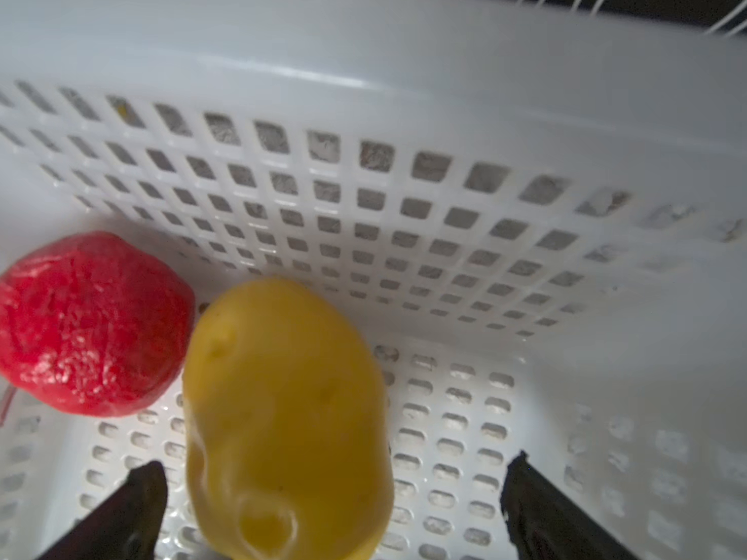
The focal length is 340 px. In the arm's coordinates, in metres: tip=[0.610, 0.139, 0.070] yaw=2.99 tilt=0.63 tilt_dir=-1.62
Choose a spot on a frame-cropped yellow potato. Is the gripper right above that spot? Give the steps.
Frame-cropped yellow potato: pixel (287, 412)
Going straight down, the gripper lands at: (331, 480)
Gap right in the image: about -0.010 m
Gap up in the image: about 0.020 m
Image right, in the arm's axes = (cos(yaw), sin(yaw)) = (cos(2.99), sin(2.99)) = (-0.989, 0.151)
Image up, in the arm's axes = (-sin(yaw), cos(yaw)) = (-0.151, -0.989)
Move = gap right * image right + gap up * image up = -0.010 * (-0.989, 0.151) + 0.020 * (-0.151, -0.989) = (0.007, -0.021) m
Target = tip + move = (0.610, 0.139) + (0.007, -0.021) = (0.617, 0.118) m
Distance to move = sqrt(0.007^2 + (-0.021)^2) = 0.022 m
Lined up (within 0.02 m)? 0.022 >= 0.02, so no
